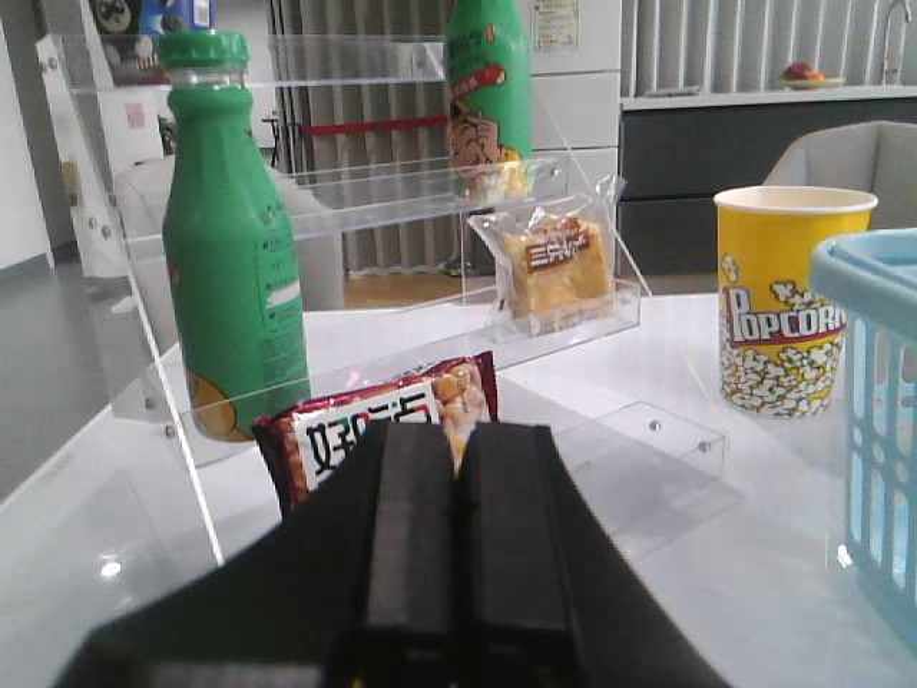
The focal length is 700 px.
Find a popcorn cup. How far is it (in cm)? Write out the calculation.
Position in the image: (781, 330)
Opposite edges: (795, 187), (795, 416)
Apparent size = 416 - 187 = 229 px
Real size ~ 19.9 cm
Depth = focal length * real size / apparent size = 700 * 19.9 / 229 = 60.8 cm
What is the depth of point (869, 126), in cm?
161.1
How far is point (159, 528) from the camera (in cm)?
48.3
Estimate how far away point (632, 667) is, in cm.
6.6
